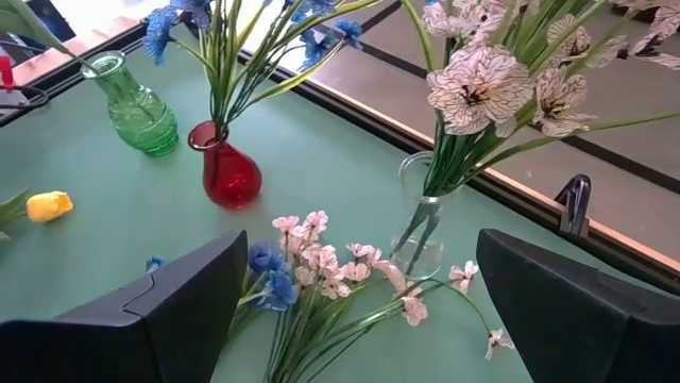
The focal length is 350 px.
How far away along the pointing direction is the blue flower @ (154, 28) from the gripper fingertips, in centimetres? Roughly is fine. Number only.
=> 15
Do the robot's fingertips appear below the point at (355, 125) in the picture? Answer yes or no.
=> yes
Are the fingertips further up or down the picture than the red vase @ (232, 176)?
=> down
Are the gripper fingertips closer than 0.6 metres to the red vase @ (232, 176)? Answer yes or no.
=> yes
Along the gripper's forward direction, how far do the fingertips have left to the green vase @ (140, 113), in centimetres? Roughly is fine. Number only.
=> 34
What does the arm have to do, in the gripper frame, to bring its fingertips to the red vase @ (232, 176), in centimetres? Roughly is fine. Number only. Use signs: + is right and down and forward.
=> [-13, 7, 27]
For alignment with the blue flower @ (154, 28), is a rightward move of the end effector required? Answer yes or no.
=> no
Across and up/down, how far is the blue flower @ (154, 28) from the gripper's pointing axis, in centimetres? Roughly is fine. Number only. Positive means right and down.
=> [-13, -7]
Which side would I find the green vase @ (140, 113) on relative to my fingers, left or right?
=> left
